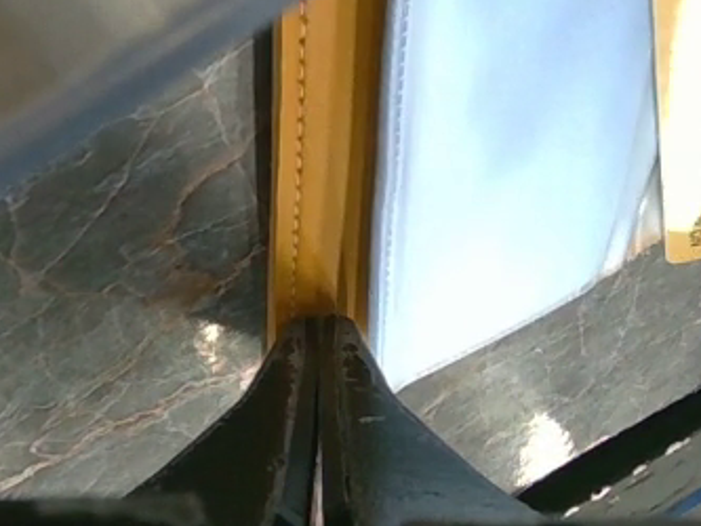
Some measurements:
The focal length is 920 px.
[request] Has the point at column 582, row 51 got more than 300 millimeters of space between it and the camera?
[reply] no
[request] Depth of the point at column 198, row 314 from the viewer, in mm? A rough figure will do. Leave out the unit.
[reply] 138
[request] I want to know how far the point at column 287, row 470 is from the camera. Use mm. A rough figure will do. Leave out the unit.
[reply] 86
